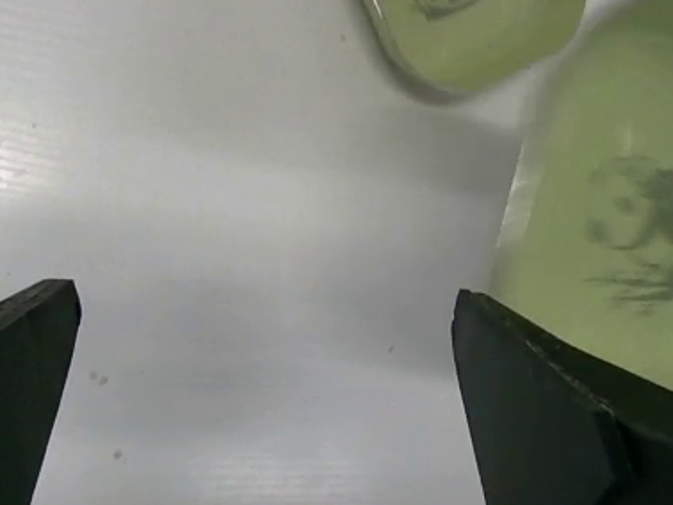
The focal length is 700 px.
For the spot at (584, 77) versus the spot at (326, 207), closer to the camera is the spot at (584, 77).
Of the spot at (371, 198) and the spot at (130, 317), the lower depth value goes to the spot at (130, 317).
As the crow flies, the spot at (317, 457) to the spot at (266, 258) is 11.6 cm.
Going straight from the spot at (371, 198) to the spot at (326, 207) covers 2.8 cm.
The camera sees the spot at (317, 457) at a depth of 39.4 cm.
